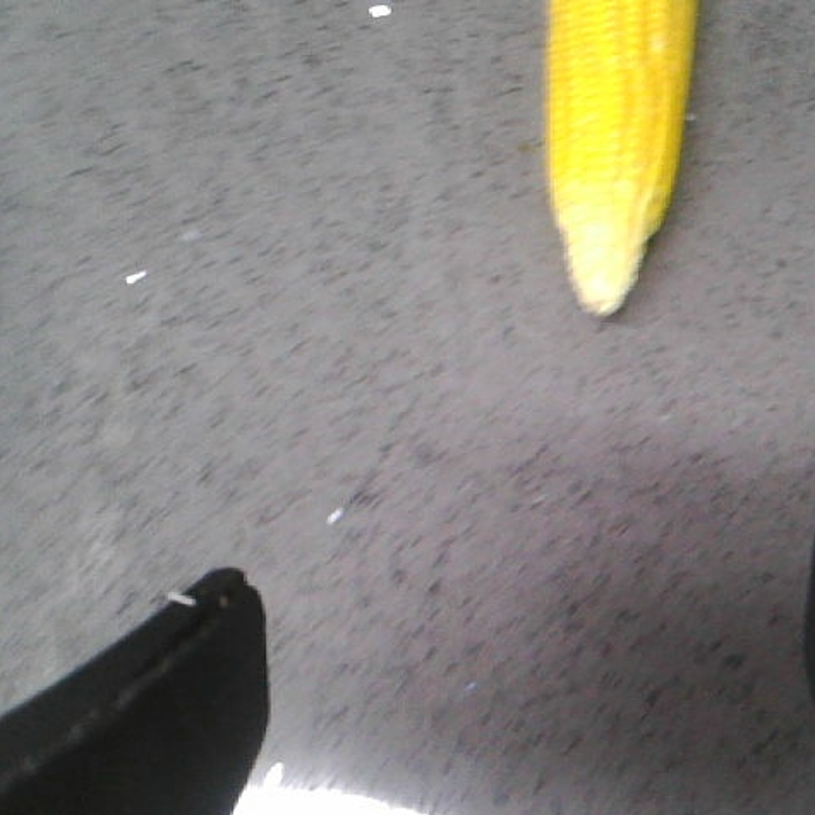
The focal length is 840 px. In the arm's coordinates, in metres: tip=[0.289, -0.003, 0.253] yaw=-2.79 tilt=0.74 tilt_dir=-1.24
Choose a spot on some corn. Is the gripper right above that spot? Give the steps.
Corn: at (618, 52)
Where the gripper would land: (539, 682)
Offset right in the picture: about 0.030 m
Offset up in the picture: about 0.190 m
Picture right, in the arm's axes = (cos(yaw), sin(yaw)) = (cos(-2.79), sin(-2.79)) = (-0.939, -0.344)
Picture up, in the arm's axes = (-sin(yaw), cos(yaw)) = (0.344, -0.939)
Move = offset right * picture right + offset up * picture up = 0.030 * (-0.939, -0.344) + 0.190 * (0.344, -0.939) = (0.037, -0.189) m
New position = tip + move = (0.289, -0.003) + (0.037, -0.189) = (0.326, -0.192) m
Length of the move = sqrt(0.037^2 + (-0.189)^2) = 0.193 m
Lined up (within 0.02 m)? 0.193 >= 0.02, so no
